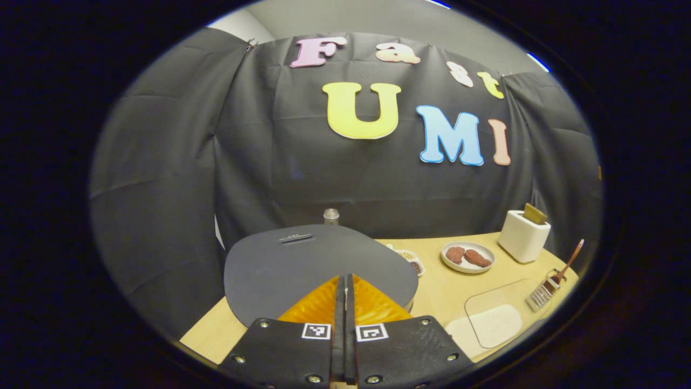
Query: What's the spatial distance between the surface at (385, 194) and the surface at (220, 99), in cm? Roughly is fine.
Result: 102 centimetres
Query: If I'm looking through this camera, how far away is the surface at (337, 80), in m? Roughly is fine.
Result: 0.63 metres
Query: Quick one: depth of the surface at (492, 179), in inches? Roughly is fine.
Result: 26 inches
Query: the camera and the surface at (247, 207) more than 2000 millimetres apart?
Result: no
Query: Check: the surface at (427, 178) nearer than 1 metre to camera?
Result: yes
